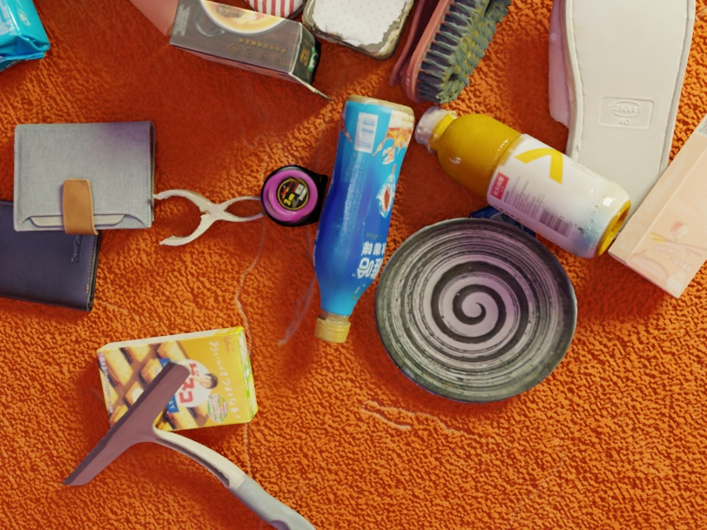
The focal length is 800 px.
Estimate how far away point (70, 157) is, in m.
0.724
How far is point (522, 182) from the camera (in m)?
0.644
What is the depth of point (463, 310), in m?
0.706
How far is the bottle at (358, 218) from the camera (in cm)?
71.2
